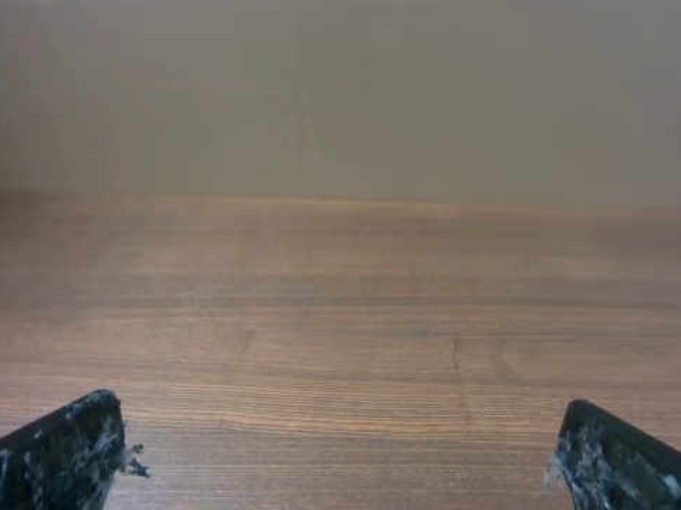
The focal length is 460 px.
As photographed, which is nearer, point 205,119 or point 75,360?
point 75,360

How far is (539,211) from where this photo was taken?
60.2cm

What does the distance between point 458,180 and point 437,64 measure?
150 millimetres

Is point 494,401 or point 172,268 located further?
point 172,268

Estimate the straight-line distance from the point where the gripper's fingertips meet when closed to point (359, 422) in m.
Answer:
0.224

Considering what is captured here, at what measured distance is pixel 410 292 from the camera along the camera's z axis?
1.439 ft

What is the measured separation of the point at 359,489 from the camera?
264 millimetres

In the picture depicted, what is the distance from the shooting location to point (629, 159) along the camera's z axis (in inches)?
22.88

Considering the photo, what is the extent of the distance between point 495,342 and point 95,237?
44.4 cm

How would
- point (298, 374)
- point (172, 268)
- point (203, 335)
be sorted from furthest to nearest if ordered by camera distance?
1. point (172, 268)
2. point (203, 335)
3. point (298, 374)

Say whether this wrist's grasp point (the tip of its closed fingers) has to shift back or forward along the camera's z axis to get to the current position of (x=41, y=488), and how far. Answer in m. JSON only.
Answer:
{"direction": "back", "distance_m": 0.023}

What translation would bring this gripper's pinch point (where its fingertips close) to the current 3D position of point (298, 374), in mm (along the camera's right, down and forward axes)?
(-32, 55, 249)

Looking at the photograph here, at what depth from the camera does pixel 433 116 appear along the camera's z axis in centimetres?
57.1

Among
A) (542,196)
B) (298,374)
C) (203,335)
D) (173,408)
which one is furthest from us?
(542,196)

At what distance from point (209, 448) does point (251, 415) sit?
3.4cm

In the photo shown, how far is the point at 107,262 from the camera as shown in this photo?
18.95 inches

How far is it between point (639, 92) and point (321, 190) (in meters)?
0.408

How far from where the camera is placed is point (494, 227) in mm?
559

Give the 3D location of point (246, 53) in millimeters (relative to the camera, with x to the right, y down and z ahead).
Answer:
(-112, -240, 548)

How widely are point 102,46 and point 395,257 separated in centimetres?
43.0

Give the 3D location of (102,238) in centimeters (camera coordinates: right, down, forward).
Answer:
(-27.1, -1.9, 52.8)

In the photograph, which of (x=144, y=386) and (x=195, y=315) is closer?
(x=144, y=386)

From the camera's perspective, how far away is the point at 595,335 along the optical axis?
384 mm

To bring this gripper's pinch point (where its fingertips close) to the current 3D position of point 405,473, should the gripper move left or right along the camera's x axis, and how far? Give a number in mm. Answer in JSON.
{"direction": "right", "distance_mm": 38}

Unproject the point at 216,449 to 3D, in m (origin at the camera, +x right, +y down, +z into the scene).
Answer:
(-0.077, 0.121, 0.286)

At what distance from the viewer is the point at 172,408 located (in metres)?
0.314

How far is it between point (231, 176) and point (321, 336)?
0.327m
